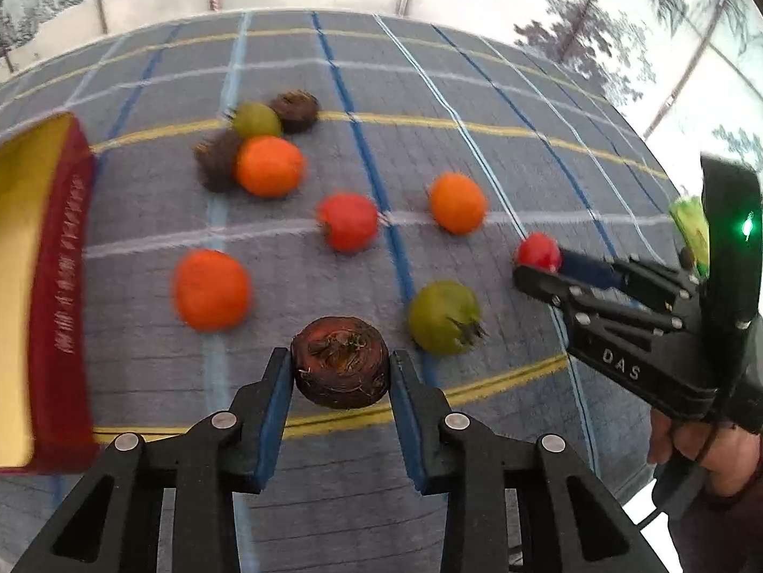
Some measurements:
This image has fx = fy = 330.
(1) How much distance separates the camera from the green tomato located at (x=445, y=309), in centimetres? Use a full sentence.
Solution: The green tomato located at (x=445, y=309) lies at roughly 13.9 centimetres from the camera.
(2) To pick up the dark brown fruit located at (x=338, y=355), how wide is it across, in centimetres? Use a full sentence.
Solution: To grasp the dark brown fruit located at (x=338, y=355), the gripper must open about 3.3 centimetres.
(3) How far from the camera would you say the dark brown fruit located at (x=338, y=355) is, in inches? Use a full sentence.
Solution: The dark brown fruit located at (x=338, y=355) has a depth from the camera of 4.4 inches.
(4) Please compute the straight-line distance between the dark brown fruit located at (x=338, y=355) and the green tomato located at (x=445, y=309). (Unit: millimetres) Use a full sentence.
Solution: The real-world distance between the dark brown fruit located at (x=338, y=355) and the green tomato located at (x=445, y=309) is approximately 56 millimetres.
